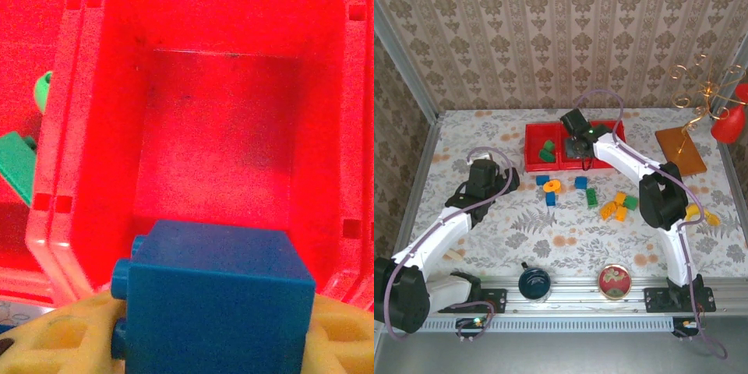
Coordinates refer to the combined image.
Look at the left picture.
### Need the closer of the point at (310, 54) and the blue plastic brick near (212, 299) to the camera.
the blue plastic brick near (212, 299)

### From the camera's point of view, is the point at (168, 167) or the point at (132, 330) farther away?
the point at (168, 167)

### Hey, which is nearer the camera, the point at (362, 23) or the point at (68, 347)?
the point at (68, 347)

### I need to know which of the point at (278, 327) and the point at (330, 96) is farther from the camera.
the point at (330, 96)

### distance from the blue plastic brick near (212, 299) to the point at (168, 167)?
14.1 cm

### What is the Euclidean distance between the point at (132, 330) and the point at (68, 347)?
1.4 cm

